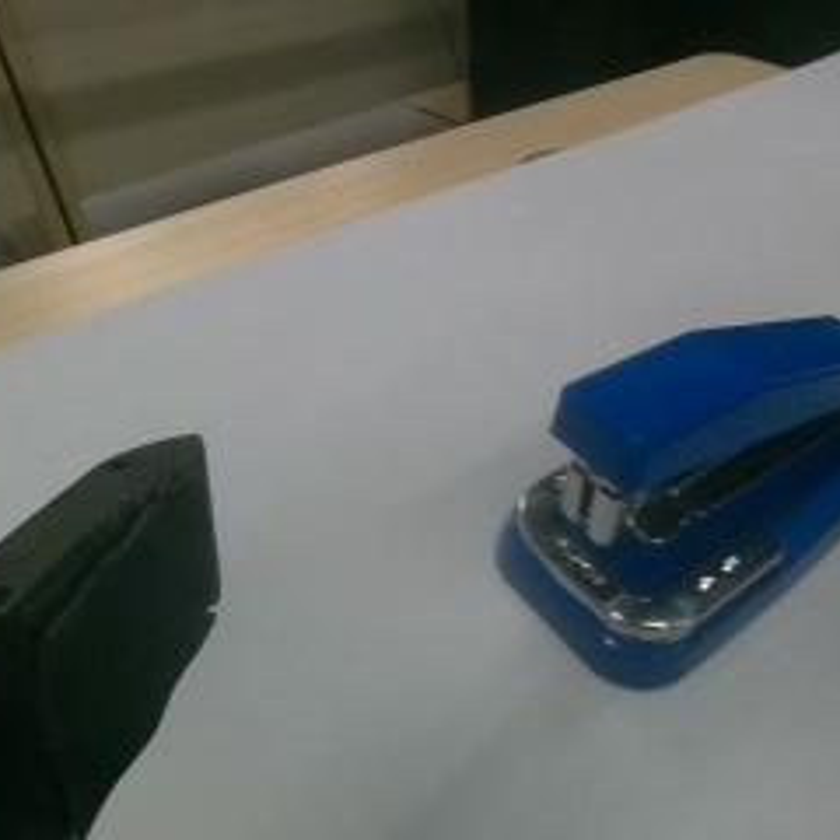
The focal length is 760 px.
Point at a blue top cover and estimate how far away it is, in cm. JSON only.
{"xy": [722, 386], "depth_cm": 16.1}
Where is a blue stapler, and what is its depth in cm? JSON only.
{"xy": [733, 432], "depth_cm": 16.4}
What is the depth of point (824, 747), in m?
0.16
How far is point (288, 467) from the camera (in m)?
0.22
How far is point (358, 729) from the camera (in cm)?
16.4
